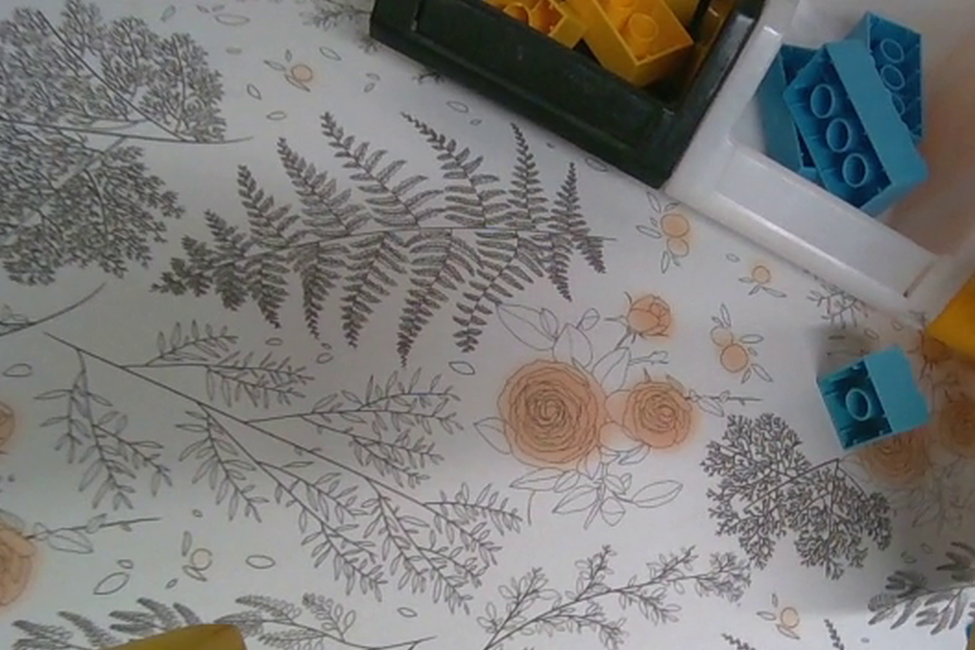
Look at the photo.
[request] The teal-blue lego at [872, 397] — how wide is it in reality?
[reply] 3.6 centimeters
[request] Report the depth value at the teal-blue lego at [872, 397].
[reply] 27.9 centimeters
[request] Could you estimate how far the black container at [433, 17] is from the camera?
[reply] 25.0 centimeters
